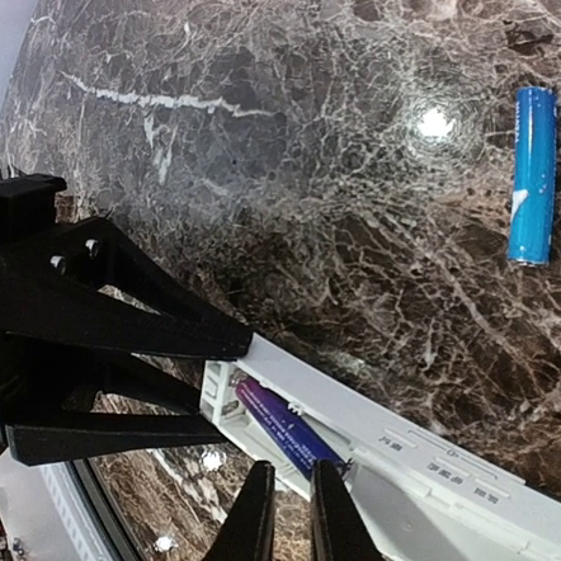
### tool tip to the remote located at [471, 485], distance please
Report lengths in cm. Round it.
4 centimetres

